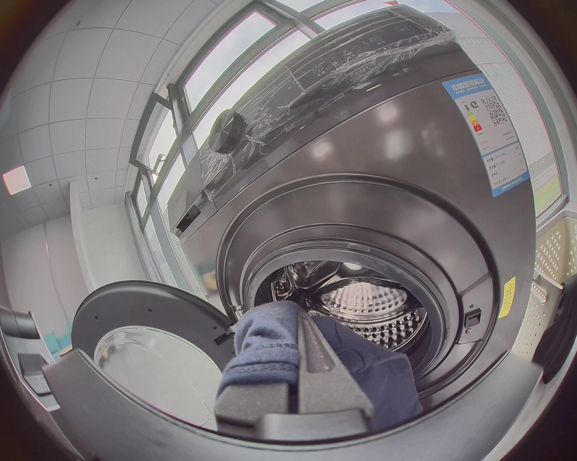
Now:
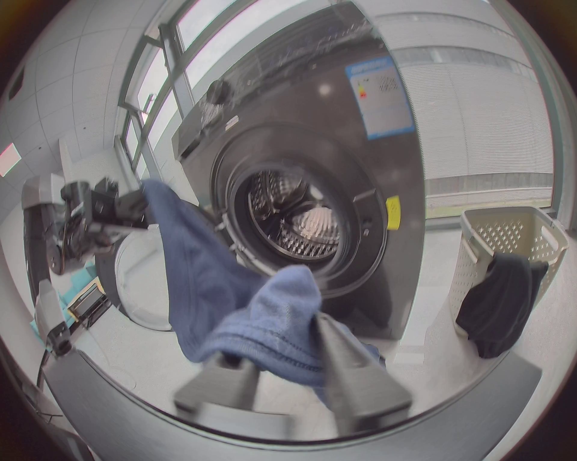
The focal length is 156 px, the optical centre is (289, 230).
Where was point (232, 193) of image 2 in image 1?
[251, 287]
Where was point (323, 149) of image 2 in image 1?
[427, 219]
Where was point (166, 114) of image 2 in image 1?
[174, 177]
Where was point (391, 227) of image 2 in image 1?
[501, 316]
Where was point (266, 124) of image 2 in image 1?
[316, 179]
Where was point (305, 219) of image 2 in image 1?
[340, 296]
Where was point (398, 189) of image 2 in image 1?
[516, 263]
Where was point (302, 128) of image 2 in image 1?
[390, 183]
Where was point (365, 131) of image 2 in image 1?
[488, 183]
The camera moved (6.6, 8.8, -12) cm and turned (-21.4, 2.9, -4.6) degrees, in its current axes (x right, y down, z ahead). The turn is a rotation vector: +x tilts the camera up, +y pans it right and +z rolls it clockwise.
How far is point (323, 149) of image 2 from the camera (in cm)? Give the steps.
In image 1: (427, 219)
Lens distortion: too large to triangulate
Depth ≈ 22.8 cm
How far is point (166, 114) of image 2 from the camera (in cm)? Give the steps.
In image 1: (174, 177)
Lens distortion: too large to triangulate
Depth ≈ 133.0 cm
